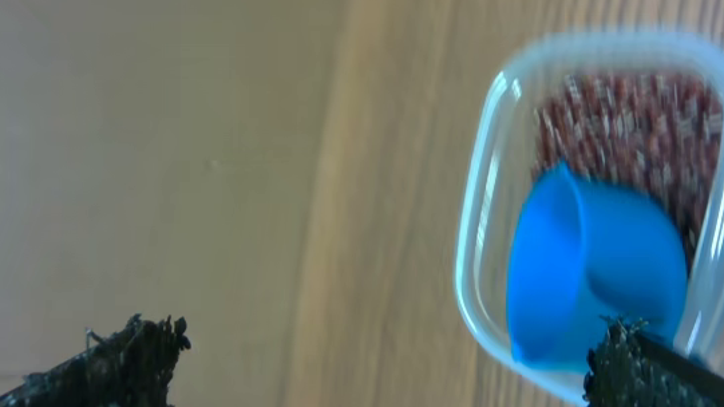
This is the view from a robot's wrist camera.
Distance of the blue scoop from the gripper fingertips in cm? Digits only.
10.4
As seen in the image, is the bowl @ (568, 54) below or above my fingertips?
above
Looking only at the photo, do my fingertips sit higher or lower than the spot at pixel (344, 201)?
lower
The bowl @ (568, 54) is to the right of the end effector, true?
yes
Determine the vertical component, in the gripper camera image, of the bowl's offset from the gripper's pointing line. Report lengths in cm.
4.3 up
